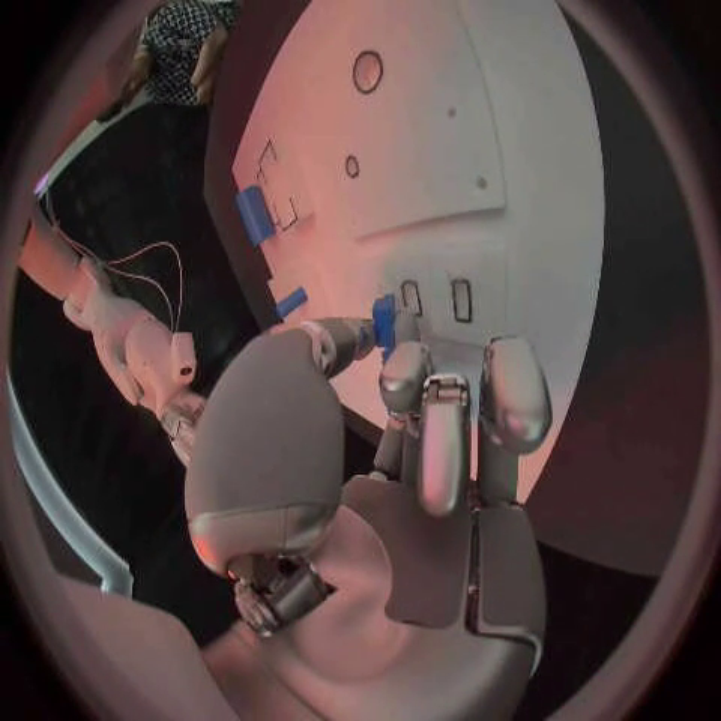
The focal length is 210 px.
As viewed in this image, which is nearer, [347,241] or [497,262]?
[497,262]

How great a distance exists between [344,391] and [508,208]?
1.059 feet

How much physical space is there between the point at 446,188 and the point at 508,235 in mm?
38

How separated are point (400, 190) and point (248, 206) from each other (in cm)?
19.8

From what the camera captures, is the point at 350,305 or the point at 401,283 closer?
the point at 401,283

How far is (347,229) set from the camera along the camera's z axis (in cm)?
15.1

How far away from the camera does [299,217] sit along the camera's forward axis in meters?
0.163

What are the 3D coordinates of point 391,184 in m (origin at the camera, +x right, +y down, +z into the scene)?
(0.017, -0.086, 0.106)

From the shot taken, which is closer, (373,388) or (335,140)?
(335,140)

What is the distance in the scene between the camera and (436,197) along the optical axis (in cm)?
9.4

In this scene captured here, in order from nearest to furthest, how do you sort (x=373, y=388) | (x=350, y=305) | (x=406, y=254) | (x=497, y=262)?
(x=497, y=262)
(x=406, y=254)
(x=350, y=305)
(x=373, y=388)

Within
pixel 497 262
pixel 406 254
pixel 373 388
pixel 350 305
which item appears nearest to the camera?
pixel 497 262

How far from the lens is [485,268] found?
0.099 metres

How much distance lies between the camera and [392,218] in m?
0.119

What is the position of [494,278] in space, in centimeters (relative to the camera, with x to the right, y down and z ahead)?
(7.4, -3.7, 9.8)

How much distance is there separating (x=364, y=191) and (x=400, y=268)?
5.0cm

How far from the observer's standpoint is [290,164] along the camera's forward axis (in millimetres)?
141

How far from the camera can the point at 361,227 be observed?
13.9cm

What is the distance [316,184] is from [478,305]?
0.148 metres

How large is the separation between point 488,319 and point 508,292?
19 mm

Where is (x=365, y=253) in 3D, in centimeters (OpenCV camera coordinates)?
(0.2, -6.9, 15.5)

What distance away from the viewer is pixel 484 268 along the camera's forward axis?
0.100 m

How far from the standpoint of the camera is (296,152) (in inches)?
5.42
